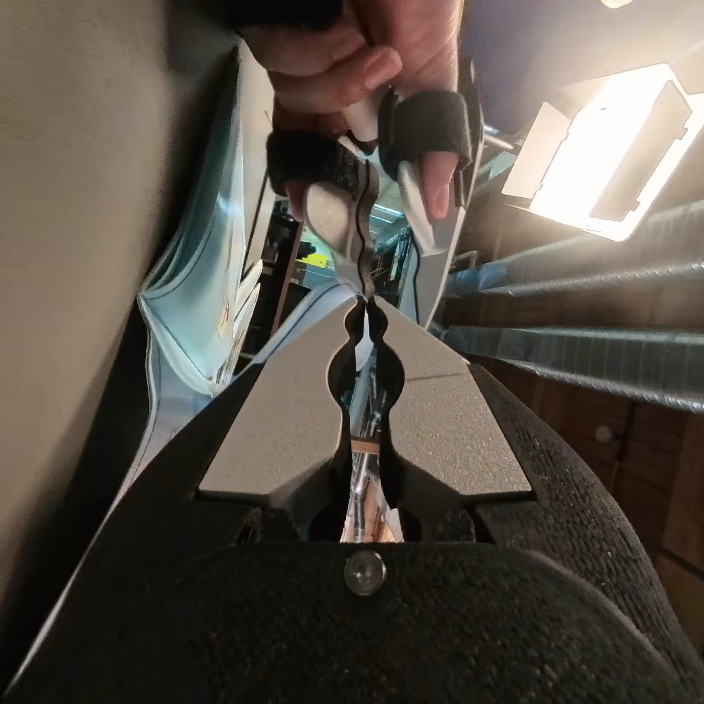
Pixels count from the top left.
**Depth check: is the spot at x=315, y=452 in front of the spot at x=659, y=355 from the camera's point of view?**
yes

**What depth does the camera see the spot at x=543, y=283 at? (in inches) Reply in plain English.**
That's 111.5 in.

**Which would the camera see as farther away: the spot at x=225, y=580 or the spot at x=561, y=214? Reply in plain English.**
The spot at x=561, y=214 is the farther one.

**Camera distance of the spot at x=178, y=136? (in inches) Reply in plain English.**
It's roughly 4.6 in from the lens.

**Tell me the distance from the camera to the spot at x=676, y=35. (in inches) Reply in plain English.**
Roughly 78.0 in from the viewpoint.

